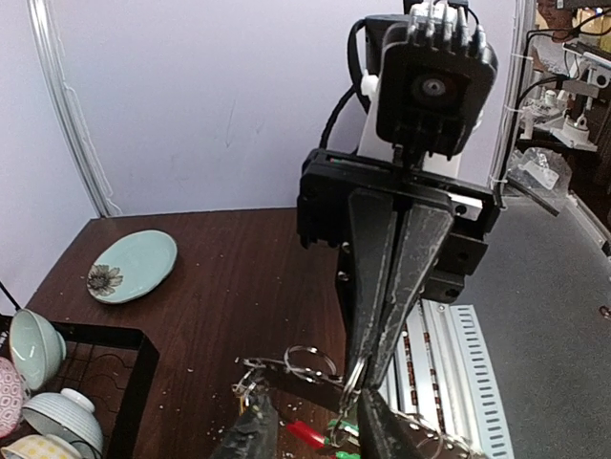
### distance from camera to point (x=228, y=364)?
Roughly 40.2 centimetres from the viewpoint.

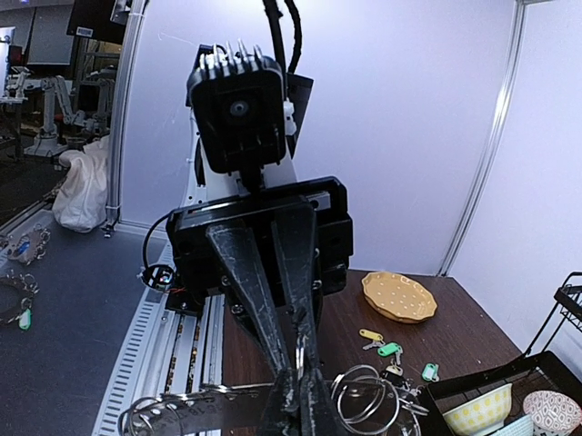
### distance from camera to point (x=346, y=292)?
Roughly 69.6 centimetres from the viewpoint.

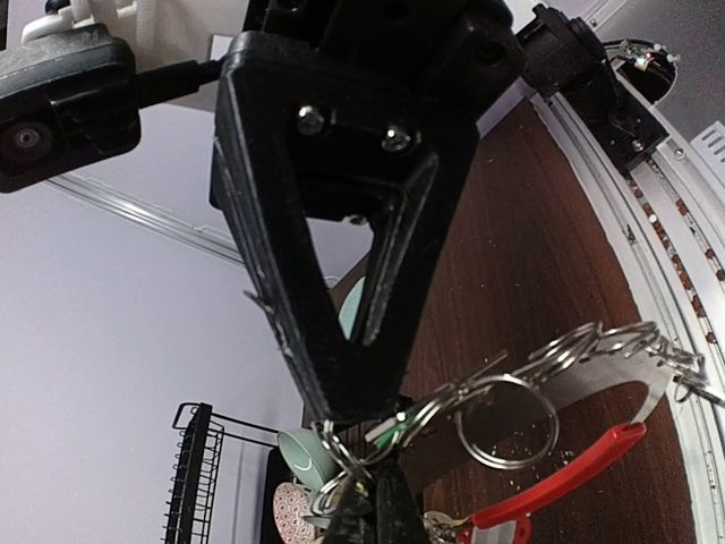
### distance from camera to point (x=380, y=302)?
Roughly 8.1 centimetres from the viewpoint.

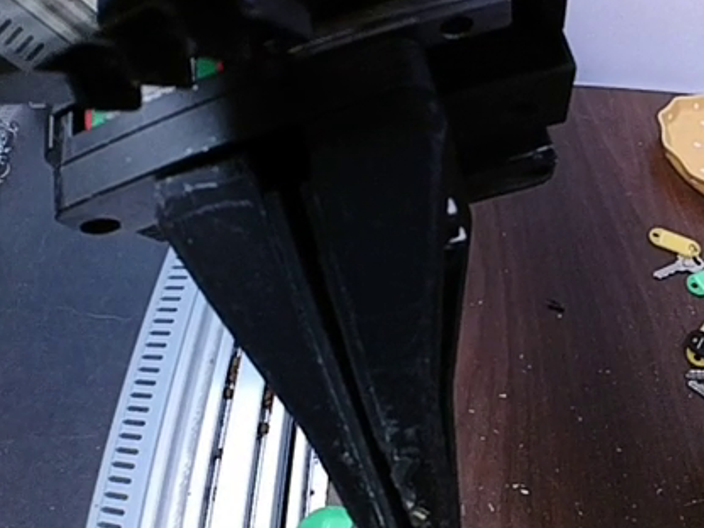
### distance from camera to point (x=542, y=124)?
Roughly 11.5 centimetres from the viewpoint.

